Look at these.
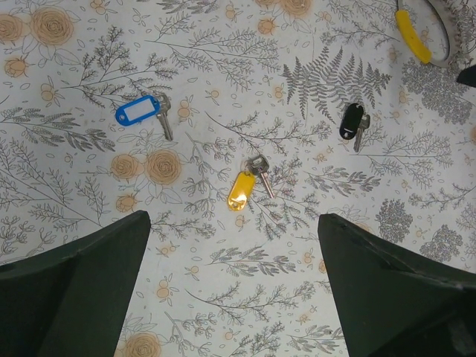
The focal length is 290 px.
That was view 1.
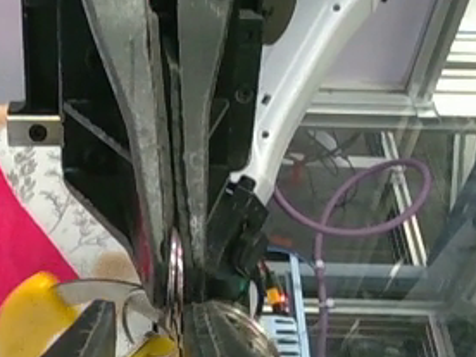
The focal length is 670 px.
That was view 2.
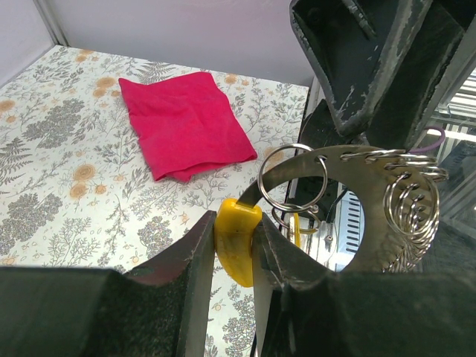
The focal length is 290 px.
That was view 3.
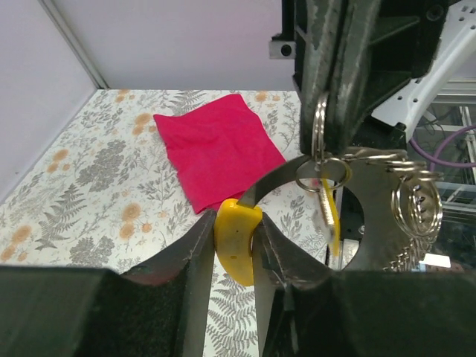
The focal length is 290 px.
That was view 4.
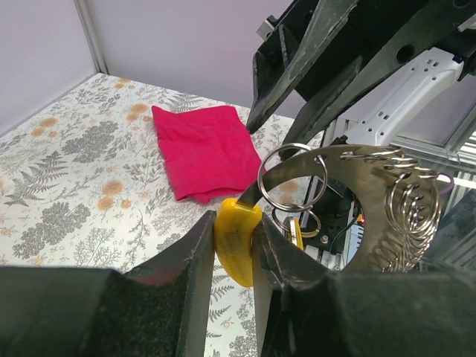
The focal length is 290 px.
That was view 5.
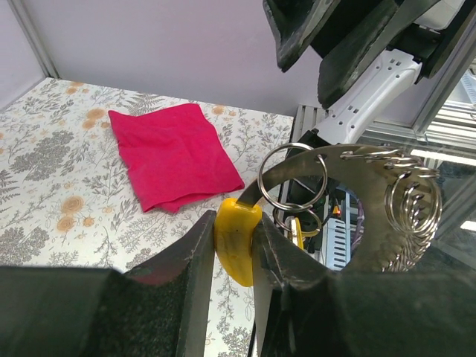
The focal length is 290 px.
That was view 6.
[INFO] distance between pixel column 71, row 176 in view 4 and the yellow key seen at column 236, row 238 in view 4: 0.654 m.
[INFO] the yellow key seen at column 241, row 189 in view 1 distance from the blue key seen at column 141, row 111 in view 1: 0.140 m.
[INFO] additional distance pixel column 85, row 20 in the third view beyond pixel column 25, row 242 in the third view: 0.323 m.
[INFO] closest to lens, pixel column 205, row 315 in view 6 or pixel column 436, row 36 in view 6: Pixel column 205, row 315 in view 6.
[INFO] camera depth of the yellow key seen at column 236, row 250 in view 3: 0.127 m.
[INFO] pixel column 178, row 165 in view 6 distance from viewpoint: 0.561 m.
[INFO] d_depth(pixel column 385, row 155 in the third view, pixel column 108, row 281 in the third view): 0.062 m.
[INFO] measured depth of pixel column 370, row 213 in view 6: 0.115 m.
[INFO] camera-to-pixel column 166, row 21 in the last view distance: 0.674 m.
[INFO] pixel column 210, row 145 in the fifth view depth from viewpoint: 0.632 m.
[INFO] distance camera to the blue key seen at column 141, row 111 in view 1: 0.310 m.
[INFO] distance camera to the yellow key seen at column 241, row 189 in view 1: 0.337 m.
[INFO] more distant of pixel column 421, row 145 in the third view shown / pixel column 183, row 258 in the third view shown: Pixel column 421, row 145 in the third view shown.
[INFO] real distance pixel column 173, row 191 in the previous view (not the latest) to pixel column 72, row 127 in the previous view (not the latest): 0.341 m.
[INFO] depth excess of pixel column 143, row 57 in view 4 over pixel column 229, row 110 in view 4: 0.123 m.
